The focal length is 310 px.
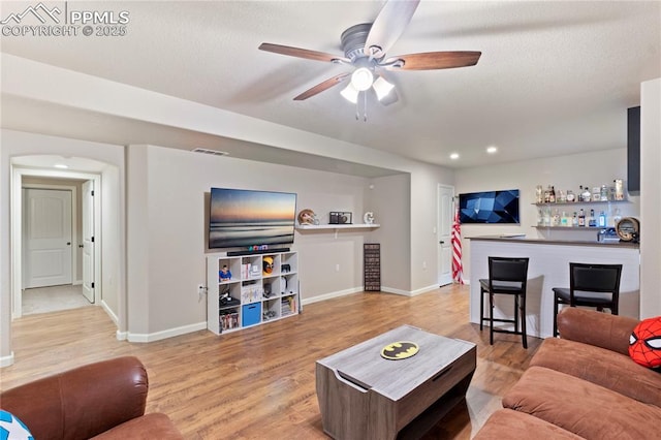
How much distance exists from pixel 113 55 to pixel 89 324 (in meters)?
3.67

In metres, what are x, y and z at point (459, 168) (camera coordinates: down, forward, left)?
(-1.10, 6.75, -2.77)

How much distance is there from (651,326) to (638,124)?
233 centimetres

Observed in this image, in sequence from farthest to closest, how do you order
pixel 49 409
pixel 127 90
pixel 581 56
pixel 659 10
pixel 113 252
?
pixel 113 252 → pixel 127 90 → pixel 581 56 → pixel 659 10 → pixel 49 409

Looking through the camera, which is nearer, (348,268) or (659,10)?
(659,10)

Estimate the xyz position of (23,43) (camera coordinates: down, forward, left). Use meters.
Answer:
(-1.14, 2.03, 1.99)

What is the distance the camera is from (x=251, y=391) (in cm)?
253

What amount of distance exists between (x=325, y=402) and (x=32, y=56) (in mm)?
3089

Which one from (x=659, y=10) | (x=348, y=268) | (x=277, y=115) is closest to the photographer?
(x=659, y=10)

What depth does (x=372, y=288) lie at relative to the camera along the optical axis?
6055 millimetres

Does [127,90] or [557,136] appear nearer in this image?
[127,90]

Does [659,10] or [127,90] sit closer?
[659,10]

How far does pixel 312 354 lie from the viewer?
3227mm

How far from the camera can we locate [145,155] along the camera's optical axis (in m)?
3.62

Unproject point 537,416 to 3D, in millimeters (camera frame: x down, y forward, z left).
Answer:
(953, 1519, -1003)

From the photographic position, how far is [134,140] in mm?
3426

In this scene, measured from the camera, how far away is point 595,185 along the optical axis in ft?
17.0

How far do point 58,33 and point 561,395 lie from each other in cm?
353

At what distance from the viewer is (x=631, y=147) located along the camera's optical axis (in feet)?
10.2

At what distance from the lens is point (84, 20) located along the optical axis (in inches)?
72.7

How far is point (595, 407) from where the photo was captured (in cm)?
150

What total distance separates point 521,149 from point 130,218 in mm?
5612

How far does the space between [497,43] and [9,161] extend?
4337 millimetres
